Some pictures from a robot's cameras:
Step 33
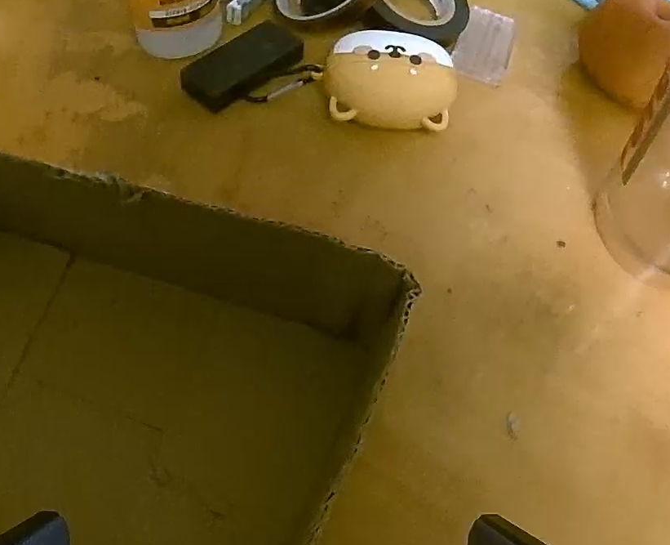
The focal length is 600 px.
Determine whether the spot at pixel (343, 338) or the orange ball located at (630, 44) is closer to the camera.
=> the spot at pixel (343, 338)
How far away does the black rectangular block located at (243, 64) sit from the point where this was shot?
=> 327 millimeters
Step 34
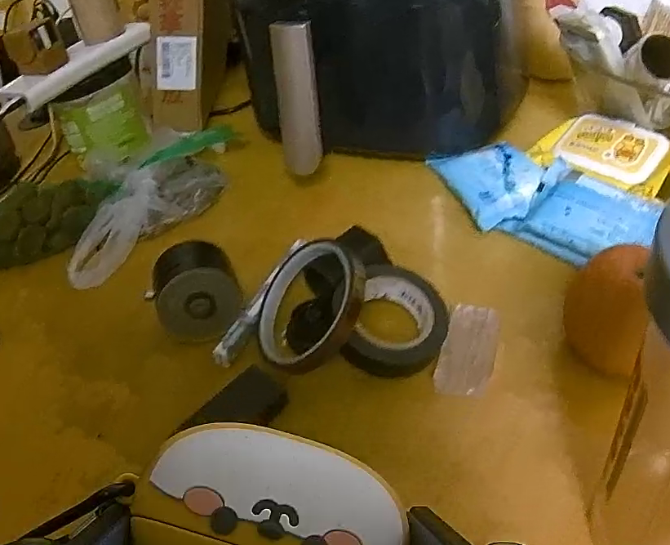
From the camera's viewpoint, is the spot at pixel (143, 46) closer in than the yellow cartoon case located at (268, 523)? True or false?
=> false
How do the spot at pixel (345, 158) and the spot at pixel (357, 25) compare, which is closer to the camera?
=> the spot at pixel (357, 25)
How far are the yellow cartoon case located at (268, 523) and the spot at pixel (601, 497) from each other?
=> 211 millimeters
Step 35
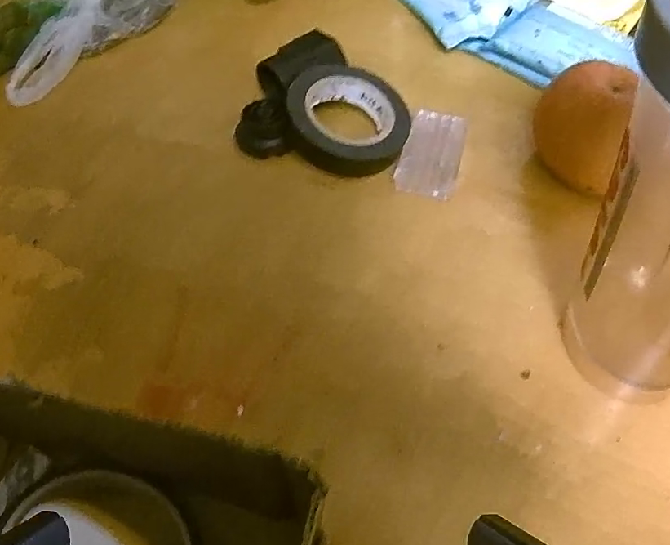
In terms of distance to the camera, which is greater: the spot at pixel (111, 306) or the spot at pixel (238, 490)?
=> the spot at pixel (111, 306)
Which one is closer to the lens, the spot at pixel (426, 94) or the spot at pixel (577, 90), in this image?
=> the spot at pixel (577, 90)
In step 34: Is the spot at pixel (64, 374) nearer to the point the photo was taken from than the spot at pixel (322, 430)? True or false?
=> false
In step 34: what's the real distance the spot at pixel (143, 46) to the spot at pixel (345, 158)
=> 250 millimeters
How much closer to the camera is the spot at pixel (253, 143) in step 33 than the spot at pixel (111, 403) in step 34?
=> 60 millimeters
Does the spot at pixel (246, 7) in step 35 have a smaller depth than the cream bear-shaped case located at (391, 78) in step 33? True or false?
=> false
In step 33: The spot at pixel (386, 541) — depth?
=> 229 millimeters
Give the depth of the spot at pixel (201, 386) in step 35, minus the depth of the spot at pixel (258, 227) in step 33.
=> 63 millimeters
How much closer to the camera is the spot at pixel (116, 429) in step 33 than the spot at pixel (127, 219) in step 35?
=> 101 millimeters
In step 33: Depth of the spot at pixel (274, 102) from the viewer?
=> 335 millimeters
